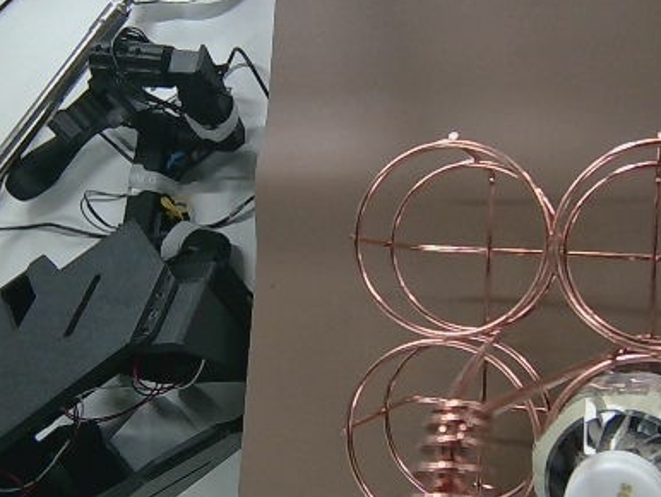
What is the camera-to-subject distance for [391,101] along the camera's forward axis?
52.5 centimetres

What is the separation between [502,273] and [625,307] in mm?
75

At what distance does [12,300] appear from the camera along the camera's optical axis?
603 mm

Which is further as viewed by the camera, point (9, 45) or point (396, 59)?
point (9, 45)

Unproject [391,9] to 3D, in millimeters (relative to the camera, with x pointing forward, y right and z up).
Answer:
(533, 40, 158)

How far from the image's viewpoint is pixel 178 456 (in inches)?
20.09

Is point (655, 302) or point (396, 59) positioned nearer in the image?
point (655, 302)

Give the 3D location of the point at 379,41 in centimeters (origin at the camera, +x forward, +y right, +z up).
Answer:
(53.3, 3.3, 13.6)

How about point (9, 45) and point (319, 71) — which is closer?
point (319, 71)

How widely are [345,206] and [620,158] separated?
0.574 feet

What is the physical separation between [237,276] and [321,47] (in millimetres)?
183

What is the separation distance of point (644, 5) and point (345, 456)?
1.098 feet

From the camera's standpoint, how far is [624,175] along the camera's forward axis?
47.3 cm

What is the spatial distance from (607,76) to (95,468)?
474 millimetres

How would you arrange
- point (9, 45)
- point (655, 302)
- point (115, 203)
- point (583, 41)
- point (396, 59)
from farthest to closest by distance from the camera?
1. point (9, 45)
2. point (115, 203)
3. point (396, 59)
4. point (583, 41)
5. point (655, 302)

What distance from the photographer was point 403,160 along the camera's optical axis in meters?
0.52

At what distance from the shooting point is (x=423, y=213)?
50.9cm

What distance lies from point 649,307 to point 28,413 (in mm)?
388

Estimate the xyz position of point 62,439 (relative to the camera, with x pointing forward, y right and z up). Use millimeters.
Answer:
(635, -212, -151)

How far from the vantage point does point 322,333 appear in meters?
0.52

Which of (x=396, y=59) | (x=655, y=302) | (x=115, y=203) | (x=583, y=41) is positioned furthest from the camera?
(x=115, y=203)

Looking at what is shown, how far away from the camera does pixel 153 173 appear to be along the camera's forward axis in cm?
65.6

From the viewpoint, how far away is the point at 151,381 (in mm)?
620
